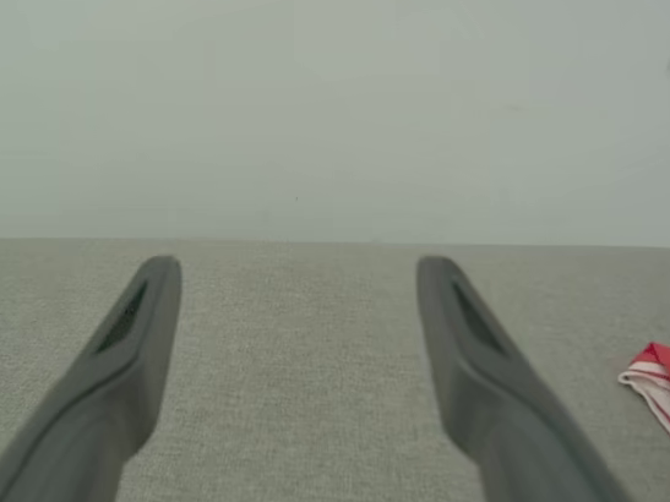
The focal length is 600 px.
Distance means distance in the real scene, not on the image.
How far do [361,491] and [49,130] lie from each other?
58.3 centimetres

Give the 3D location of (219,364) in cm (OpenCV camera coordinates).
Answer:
(-6.5, 6.4, 33.6)

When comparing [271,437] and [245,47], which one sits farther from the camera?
[245,47]

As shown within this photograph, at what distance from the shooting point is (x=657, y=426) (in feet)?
1.000

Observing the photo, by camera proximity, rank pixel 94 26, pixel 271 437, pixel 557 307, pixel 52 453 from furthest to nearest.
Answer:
pixel 94 26, pixel 557 307, pixel 271 437, pixel 52 453

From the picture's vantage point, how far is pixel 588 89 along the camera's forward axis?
619 millimetres

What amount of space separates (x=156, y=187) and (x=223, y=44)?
18.3 cm

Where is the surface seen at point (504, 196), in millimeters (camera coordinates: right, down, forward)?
(183, -60, 670)

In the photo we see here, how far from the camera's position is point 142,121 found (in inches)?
25.83

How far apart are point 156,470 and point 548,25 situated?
54.1 centimetres

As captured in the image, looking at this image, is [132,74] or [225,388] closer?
[225,388]

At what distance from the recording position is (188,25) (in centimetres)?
61.1

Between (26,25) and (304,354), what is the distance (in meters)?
0.518

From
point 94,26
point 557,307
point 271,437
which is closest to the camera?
point 271,437

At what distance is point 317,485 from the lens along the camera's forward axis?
0.263 metres

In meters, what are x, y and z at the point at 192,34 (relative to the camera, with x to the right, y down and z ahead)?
(-0.149, -0.227, 0.615)

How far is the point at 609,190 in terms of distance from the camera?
0.662 m

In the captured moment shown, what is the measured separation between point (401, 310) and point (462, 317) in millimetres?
303

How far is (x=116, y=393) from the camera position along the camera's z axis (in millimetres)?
77

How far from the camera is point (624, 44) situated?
59.9 cm

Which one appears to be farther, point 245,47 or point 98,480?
point 245,47

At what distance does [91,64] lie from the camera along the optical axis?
63.4 cm

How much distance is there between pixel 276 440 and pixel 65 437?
226 millimetres
